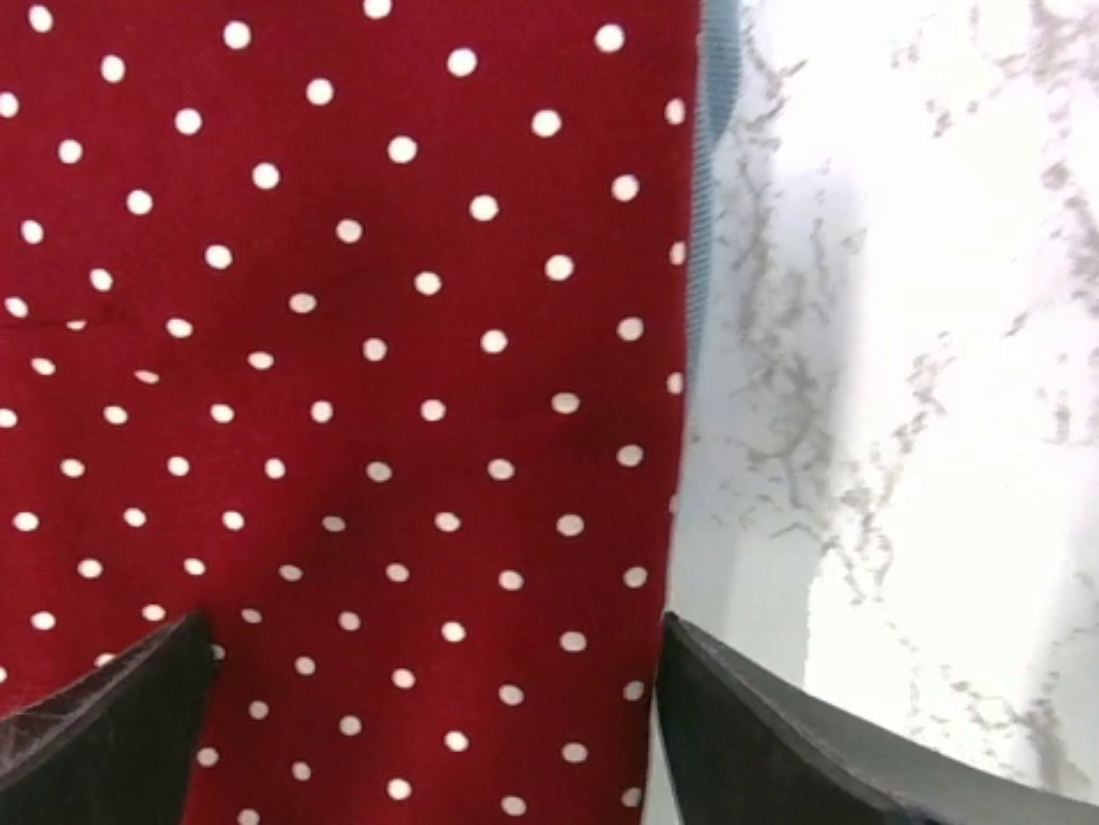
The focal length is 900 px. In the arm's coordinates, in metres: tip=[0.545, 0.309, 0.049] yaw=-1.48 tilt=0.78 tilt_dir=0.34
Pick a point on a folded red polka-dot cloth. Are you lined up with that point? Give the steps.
Folded red polka-dot cloth: pixel (217, 306)
Going straight down, the gripper lands at: (427, 640)
Gap right in the picture ≈ -0.031 m
Gap up in the picture ≈ 0.054 m
Picture right, in the arm's axes = (cos(yaw), sin(yaw)) = (cos(-1.48), sin(-1.48)) = (0.091, -0.996)
Picture up, in the arm's axes = (-sin(yaw), cos(yaw)) = (0.996, 0.091)
Move = gap right * picture right + gap up * picture up = -0.031 * (0.091, -0.996) + 0.054 * (0.996, 0.091) = (0.051, 0.036) m
New position = tip + move = (0.545, 0.309) + (0.051, 0.036) = (0.596, 0.345) m
Length of the move = sqrt(0.051^2 + 0.036^2) = 0.062 m
Lined up (within 0.02 m)? 0.062 >= 0.02, so no
